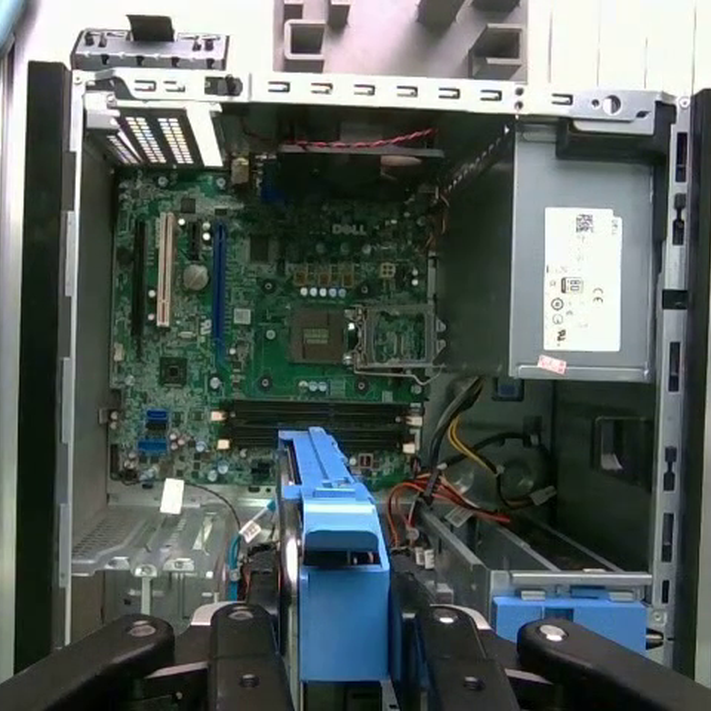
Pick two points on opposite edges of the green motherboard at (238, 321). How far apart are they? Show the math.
Real size ≈ 24.5 cm
Opposite edges: (113, 317), (437, 328)
Size in pixels = sqrt((437 - 113)^2 + (328 - 317)^2) = 324 px
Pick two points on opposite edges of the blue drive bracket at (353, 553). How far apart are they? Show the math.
Real size ≈ 2.0 cm
Opposite edges: (303, 558), (385, 550)
Size in pixels = sqrt((385 - 303)^2 + (558 - 550)^2) = 82 px
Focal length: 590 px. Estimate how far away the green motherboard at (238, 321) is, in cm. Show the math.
Depth = focal length * real size / size in pixels = 590 * 24.5 / 324 = 44.6 cm
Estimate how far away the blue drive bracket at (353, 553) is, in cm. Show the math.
Depth = focal length * real size / size in pixels = 590 * 2.0 / 82 = 14.4 cm
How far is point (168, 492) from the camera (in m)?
0.40
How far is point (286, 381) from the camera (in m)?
0.45
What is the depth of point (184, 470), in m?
0.45
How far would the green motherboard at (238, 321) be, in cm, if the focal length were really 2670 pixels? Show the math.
Depth = focal length * real size / size in pixels = 2670 * 24.5 / 324 = 201.9 cm
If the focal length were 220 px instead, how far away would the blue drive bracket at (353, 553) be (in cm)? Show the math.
Depth = focal length * real size / size in pixels = 220 * 2.0 / 82 = 5.4 cm
